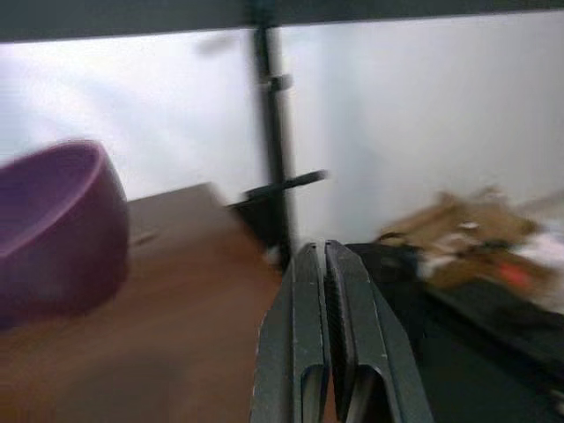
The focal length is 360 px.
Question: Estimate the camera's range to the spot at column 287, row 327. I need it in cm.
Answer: 7.4 centimeters

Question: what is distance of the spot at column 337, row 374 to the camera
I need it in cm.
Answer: 7.2 centimeters

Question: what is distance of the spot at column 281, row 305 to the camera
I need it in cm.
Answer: 8.1 centimeters

